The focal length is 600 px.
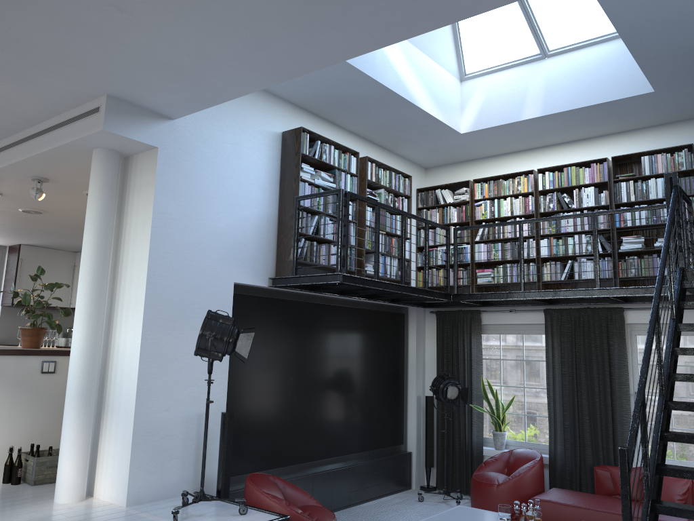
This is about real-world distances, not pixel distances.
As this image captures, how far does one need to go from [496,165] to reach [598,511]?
4463 mm

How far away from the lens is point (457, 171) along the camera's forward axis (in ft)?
28.6

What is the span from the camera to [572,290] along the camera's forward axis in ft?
21.4

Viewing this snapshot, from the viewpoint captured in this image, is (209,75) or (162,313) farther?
(162,313)

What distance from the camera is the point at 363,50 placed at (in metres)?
4.13

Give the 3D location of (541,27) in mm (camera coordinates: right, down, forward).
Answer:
(2201, -2358, 6784)

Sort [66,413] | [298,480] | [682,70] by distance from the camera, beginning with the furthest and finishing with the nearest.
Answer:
1. [298,480]
2. [682,70]
3. [66,413]

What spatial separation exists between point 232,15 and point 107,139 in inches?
80.1

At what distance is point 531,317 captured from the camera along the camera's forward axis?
7712 mm

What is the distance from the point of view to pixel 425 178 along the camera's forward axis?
9.03 metres

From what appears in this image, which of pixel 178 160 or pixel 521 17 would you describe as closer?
pixel 178 160

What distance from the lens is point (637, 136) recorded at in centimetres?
727

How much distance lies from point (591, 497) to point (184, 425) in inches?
165

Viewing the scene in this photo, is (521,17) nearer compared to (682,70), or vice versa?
(682,70)

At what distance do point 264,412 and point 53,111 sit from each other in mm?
3533

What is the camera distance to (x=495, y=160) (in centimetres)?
839

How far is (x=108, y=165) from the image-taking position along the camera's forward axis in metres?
5.40

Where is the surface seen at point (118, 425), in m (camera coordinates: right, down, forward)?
(-1.91, 1.58, 5.02)

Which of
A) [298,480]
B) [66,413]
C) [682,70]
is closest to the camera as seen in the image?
[66,413]

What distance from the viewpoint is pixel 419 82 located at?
6852mm

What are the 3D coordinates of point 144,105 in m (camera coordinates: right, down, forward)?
(-1.75, -1.13, 5.20)

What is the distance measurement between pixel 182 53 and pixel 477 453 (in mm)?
6064

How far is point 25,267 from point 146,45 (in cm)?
833
